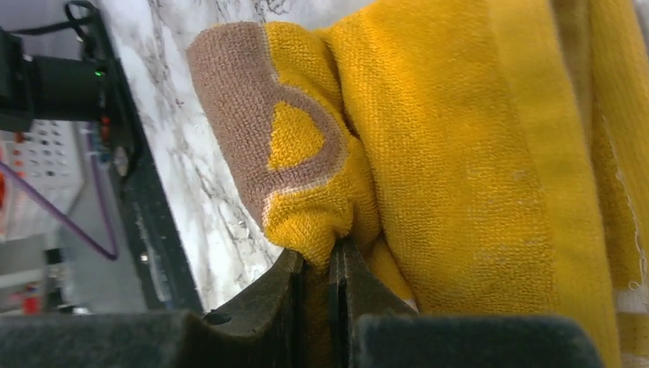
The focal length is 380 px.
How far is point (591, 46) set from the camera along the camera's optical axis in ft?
0.325

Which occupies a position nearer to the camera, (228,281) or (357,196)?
(357,196)

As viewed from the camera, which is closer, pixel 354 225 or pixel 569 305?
pixel 569 305

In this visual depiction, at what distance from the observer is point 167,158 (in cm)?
33.2

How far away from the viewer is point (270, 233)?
0.126 meters

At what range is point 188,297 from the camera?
323 mm

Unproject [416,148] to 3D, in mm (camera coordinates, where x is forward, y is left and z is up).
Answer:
(123, -30, 11)

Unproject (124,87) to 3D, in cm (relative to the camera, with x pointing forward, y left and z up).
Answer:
(39.7, 20.2, 9.7)

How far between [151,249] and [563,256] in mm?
360

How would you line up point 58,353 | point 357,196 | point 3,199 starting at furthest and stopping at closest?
point 3,199, point 357,196, point 58,353

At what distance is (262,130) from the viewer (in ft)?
0.410

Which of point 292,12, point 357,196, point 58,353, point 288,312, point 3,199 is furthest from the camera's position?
point 3,199

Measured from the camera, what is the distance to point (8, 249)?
5.949 feet

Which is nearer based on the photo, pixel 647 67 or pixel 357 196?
pixel 647 67

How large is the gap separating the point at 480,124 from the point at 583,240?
4.1cm

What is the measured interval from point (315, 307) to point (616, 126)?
0.311 ft

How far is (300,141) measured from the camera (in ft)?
0.407

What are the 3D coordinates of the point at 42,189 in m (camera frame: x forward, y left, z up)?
(0.534, 0.383, -0.008)

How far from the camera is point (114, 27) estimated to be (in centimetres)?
40.6

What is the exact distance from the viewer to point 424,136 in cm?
12.1

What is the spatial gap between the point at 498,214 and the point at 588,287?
2.8 cm

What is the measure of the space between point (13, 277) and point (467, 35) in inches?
89.34

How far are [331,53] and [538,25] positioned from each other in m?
0.071
